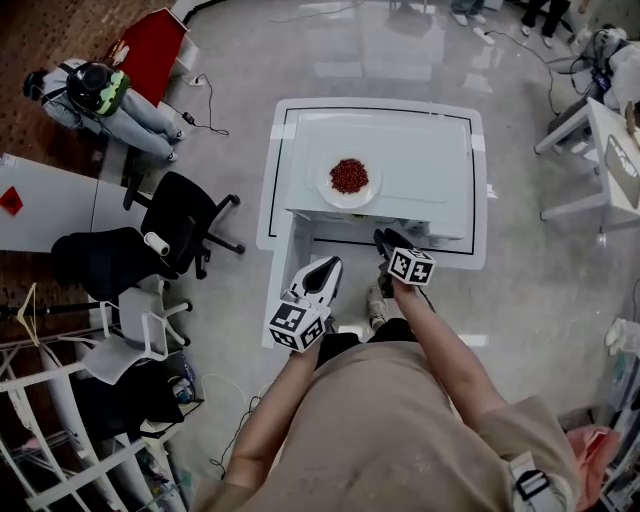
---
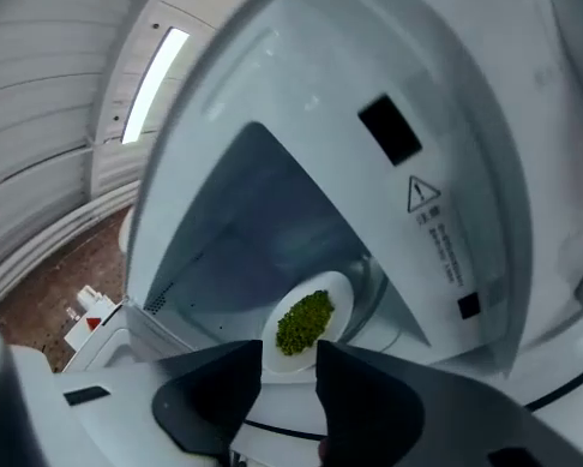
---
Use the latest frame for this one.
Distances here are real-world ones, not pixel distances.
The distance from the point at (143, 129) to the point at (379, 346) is 3151 mm.
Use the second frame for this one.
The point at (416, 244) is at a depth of 80 mm.
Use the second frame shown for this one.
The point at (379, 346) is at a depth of 146 mm.
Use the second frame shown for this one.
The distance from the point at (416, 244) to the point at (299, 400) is 243 mm.
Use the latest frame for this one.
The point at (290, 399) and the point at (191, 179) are 283 mm apart.
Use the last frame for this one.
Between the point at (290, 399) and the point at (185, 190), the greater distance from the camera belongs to the point at (290, 399).
